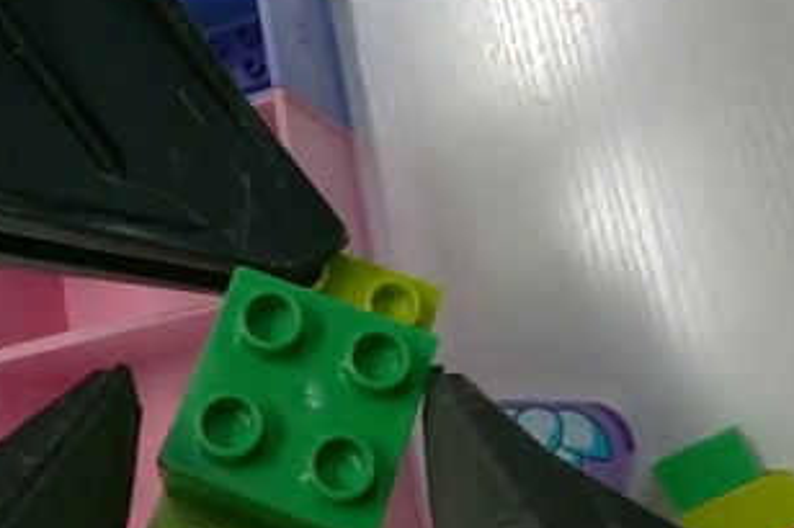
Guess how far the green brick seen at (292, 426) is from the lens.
5.4 inches
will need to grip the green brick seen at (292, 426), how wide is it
1.2 inches
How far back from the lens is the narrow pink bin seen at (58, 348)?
16.5 inches
